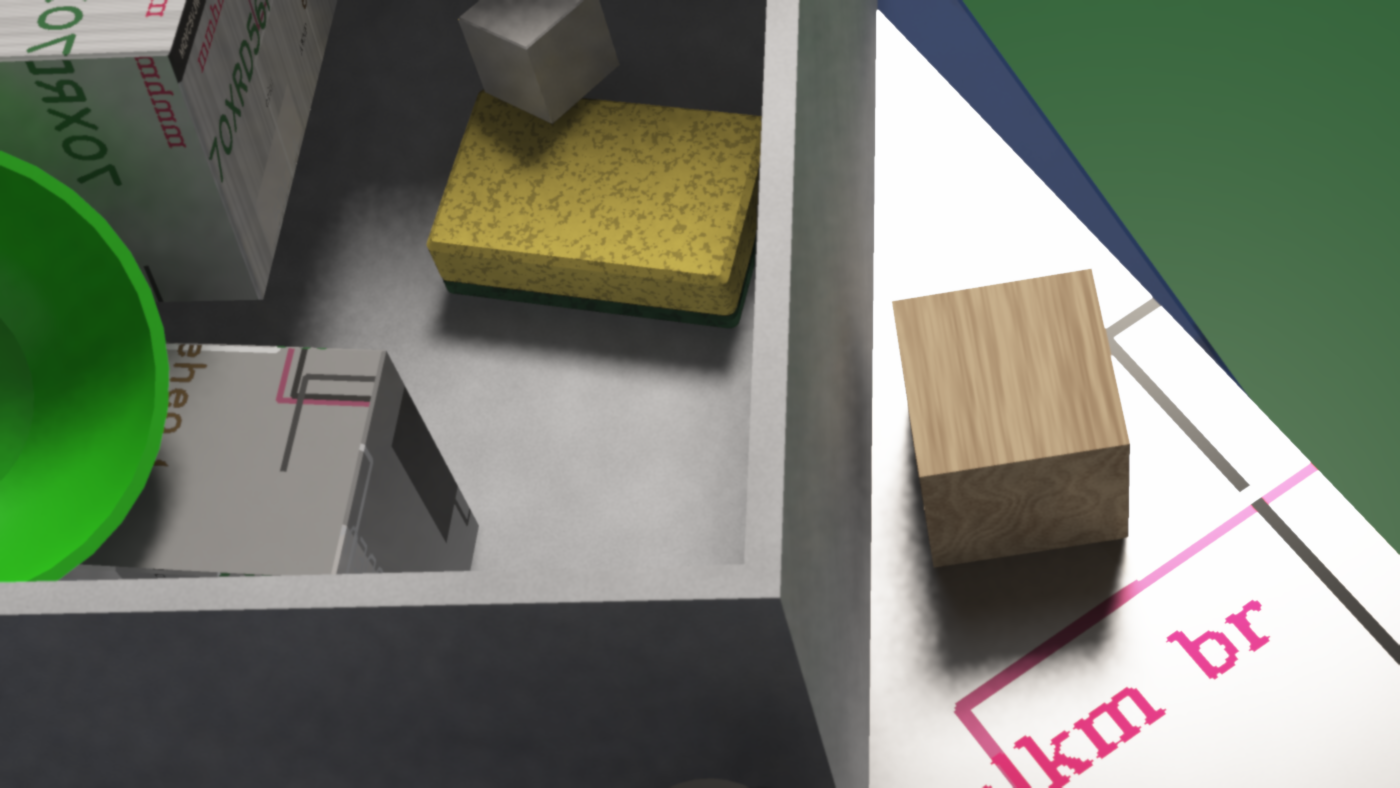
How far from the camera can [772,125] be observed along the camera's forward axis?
1.481 ft

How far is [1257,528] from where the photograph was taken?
578 mm

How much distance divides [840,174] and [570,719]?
15.7 centimetres

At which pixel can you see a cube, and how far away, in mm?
(1015, 417), 547 mm

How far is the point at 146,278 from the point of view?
0.562 m

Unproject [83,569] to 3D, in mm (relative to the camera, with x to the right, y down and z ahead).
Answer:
(-138, 39, 514)

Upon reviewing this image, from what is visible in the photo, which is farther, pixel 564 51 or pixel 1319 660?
pixel 564 51

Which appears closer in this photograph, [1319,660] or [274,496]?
[274,496]

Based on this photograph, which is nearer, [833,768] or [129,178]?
[833,768]

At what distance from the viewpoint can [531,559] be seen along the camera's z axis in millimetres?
602

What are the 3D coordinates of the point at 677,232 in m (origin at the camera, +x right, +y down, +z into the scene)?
(-0.006, -0.043, 0.616)

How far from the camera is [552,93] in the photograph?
62.9 centimetres

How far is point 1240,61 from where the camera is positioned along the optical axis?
65.85 inches

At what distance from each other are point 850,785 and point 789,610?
112 millimetres

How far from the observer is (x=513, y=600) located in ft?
1.340

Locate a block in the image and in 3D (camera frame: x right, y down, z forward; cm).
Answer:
[539,51], at (-4.3, -9.2, 61.8)

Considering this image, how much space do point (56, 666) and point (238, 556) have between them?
0.070 m

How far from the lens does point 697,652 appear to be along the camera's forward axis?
16.68 inches

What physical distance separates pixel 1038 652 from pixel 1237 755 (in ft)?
0.177
